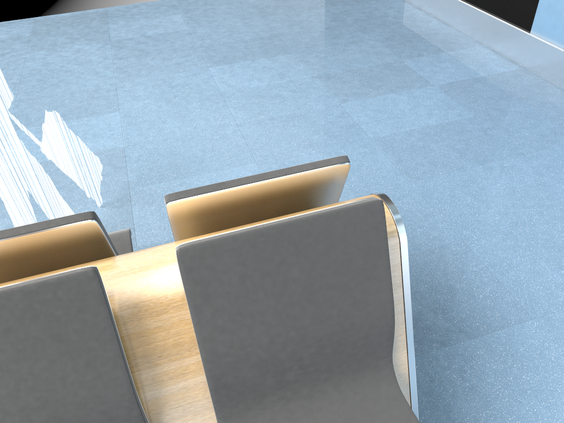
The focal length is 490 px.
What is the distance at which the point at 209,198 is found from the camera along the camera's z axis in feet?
3.99

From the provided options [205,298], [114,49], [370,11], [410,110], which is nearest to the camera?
[205,298]

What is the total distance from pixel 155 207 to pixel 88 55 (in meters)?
2.41

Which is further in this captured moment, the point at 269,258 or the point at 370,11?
the point at 370,11

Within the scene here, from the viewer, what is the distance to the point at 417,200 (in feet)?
8.36

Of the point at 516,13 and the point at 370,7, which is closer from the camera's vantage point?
the point at 516,13

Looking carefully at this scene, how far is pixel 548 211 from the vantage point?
2.43 metres

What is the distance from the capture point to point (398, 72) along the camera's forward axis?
12.3 feet

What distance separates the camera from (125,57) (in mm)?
4238

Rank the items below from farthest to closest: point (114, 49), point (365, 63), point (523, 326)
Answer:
point (114, 49) → point (365, 63) → point (523, 326)

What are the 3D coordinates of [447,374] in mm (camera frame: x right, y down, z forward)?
(601, 591, 1773)

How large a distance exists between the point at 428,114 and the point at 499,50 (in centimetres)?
123

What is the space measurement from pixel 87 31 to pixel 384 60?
2907mm

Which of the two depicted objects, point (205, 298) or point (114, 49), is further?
point (114, 49)

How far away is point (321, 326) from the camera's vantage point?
1.19 metres

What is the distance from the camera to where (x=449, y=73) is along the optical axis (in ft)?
12.1

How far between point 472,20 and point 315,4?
1.69 meters

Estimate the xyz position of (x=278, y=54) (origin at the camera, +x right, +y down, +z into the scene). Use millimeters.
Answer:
(-26, -1322, 4121)

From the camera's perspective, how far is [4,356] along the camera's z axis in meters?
1.00

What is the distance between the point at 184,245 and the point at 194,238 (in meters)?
0.19

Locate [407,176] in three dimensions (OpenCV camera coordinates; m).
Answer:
(0.70, -0.19, 2.71)

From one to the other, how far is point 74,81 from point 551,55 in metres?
3.58

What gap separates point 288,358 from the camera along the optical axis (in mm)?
1197
